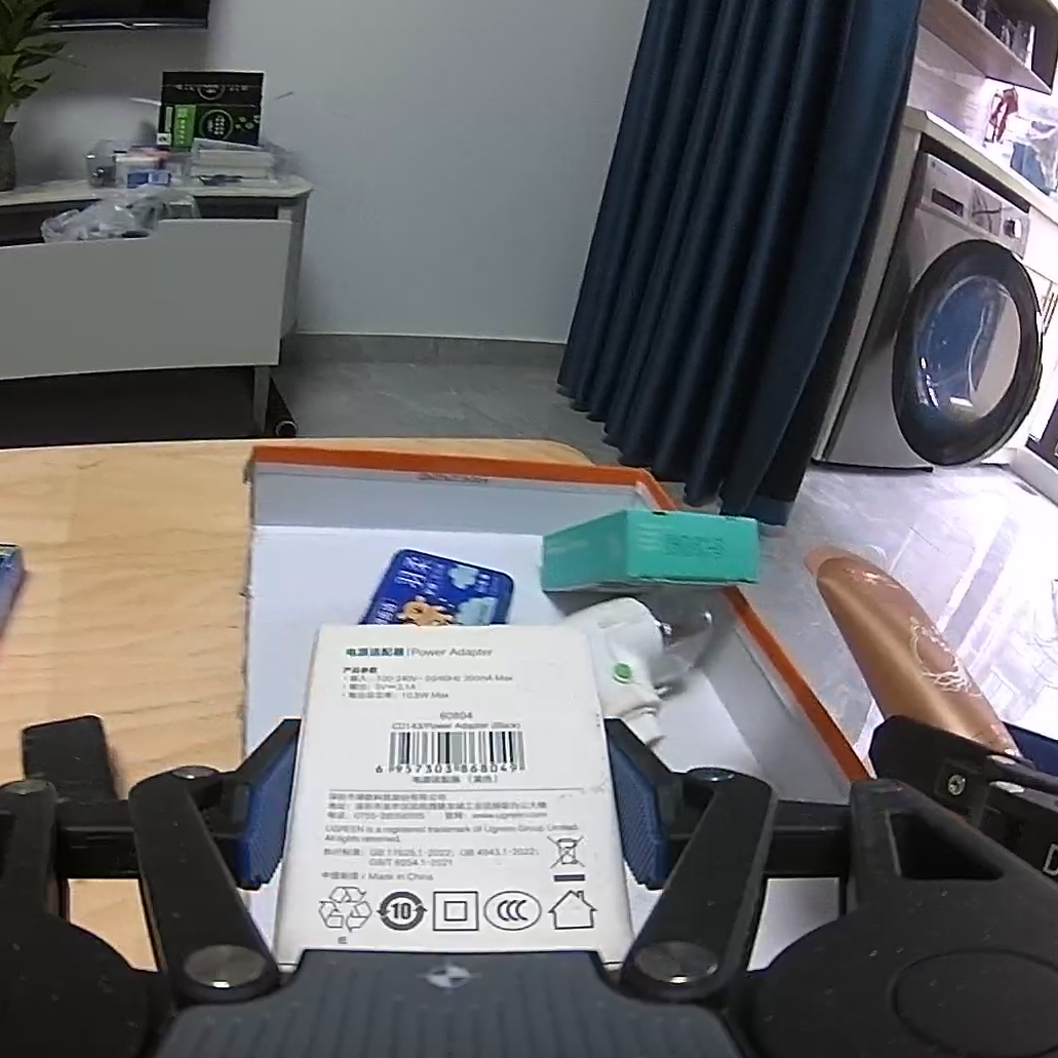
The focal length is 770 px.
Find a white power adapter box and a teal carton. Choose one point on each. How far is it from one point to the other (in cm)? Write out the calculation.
White power adapter box: at (454, 804), depth ≈ 12.6 cm
Teal carton: at (624, 549), depth ≈ 32.0 cm
Offset across the image ≈ 8.6 cm
Depth offset = 32.0 − 12.6 = 19.4 cm
Straight-line distance = √(offset across the image² + depth offset²) = √(8.6² + 19.4²) = 21.2 cm
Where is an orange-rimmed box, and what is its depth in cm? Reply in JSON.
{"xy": [328, 512], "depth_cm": 42.1}
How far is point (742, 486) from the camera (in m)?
1.232
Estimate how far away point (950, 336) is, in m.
1.430
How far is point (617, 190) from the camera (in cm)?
147.5
